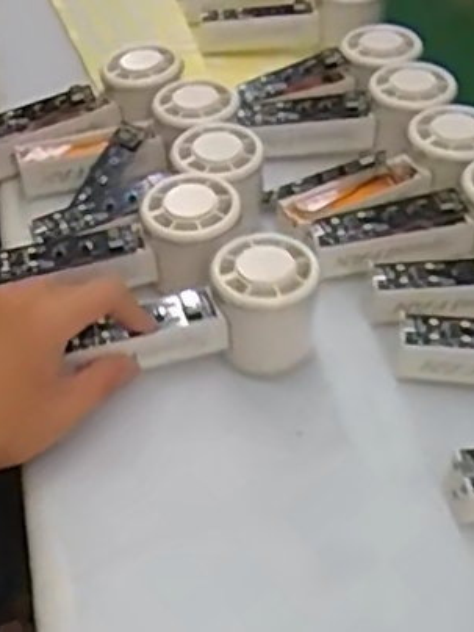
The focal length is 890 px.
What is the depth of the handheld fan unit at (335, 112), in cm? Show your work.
Opposite edges: (263, 144), (458, 87)
Actual size ≈ 14.3 cm
Size in pixels = √((458 - 263)² + (144 - 87)²) = 203 px
Depth = focal length · actual size / size in pixels = 890 · 14.3 / 203 = 62.7 cm
